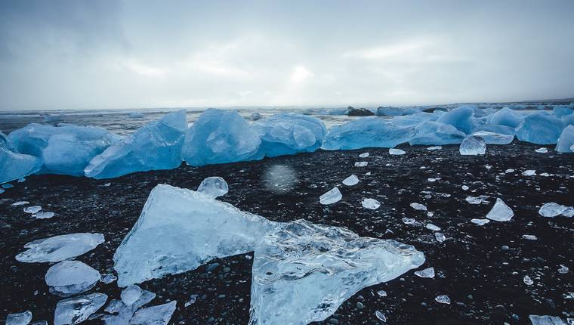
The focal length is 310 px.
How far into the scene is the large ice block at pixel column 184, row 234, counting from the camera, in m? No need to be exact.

1.30 m.

